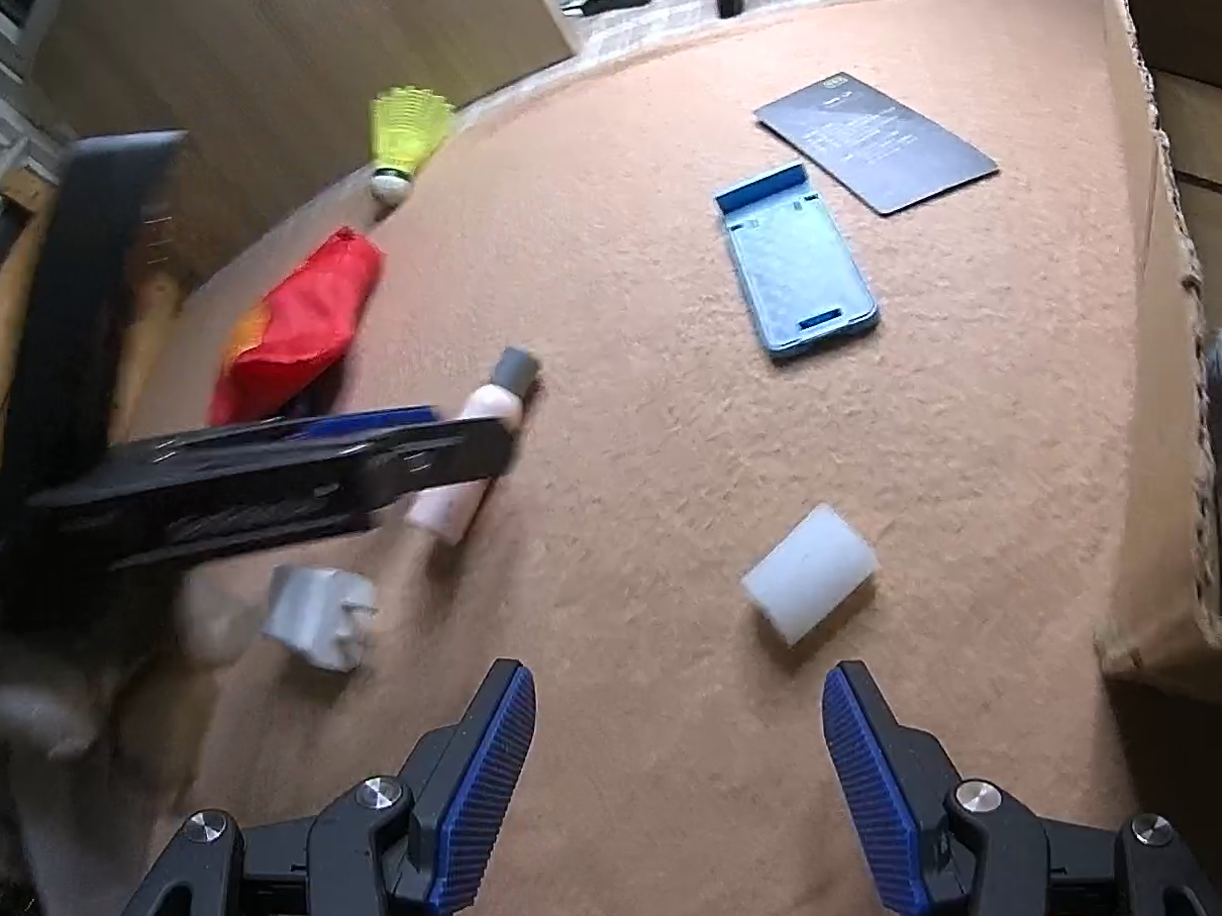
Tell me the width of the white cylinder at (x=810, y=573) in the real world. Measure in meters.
0.020 meters
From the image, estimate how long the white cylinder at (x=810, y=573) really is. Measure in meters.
0.028 meters
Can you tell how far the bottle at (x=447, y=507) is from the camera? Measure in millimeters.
193 millimeters
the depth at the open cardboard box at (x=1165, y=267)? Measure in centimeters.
8.9 centimeters
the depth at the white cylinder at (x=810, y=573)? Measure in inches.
5.5 inches
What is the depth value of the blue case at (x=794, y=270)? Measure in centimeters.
18.4 centimeters
